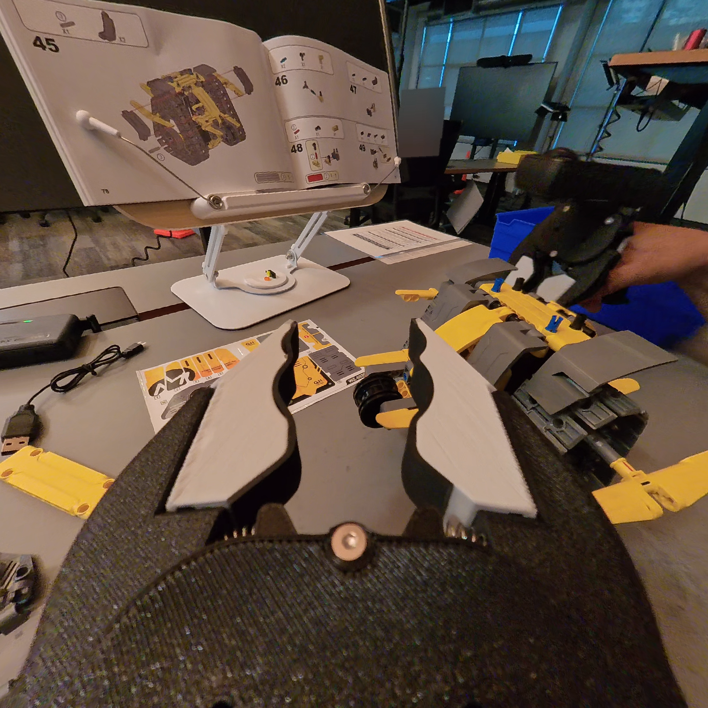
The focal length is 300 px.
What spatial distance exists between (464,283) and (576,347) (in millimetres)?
83

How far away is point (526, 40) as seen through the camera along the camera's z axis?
4888mm

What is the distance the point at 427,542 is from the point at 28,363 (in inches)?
15.39

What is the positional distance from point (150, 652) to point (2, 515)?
0.24 metres

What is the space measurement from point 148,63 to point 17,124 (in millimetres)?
102

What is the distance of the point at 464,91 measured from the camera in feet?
15.74

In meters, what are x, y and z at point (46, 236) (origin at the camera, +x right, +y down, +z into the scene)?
(-2.579, -0.981, 2.489)

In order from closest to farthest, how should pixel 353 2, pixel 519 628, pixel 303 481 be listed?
pixel 519 628
pixel 303 481
pixel 353 2

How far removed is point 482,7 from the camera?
16.323 ft

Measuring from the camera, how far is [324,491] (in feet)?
0.68

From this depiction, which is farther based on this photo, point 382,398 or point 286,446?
point 382,398

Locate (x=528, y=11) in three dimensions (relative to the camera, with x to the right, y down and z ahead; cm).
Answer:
(280.4, -548.0, 476.0)

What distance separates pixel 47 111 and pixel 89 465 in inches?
9.52

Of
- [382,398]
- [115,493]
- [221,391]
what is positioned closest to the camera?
[115,493]

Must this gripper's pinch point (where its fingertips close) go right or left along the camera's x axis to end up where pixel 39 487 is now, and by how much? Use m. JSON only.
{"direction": "left", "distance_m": 0.198}

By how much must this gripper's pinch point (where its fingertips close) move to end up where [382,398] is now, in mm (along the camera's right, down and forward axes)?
(18, 42, 29)

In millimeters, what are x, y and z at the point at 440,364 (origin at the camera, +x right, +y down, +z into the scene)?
(30, 4, 103)

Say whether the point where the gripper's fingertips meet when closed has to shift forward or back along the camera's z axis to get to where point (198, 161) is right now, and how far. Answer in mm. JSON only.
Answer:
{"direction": "forward", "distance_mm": 102}

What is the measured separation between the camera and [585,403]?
5.55 inches

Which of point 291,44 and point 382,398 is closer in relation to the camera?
point 382,398

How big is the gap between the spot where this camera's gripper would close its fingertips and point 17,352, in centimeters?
32.7

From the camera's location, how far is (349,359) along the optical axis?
324 millimetres

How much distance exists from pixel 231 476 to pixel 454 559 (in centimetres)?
4.8

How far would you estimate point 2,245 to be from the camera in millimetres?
2295

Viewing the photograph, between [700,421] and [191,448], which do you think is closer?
[191,448]

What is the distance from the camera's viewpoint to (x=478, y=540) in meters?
0.06

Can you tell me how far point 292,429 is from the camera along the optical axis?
8.0cm
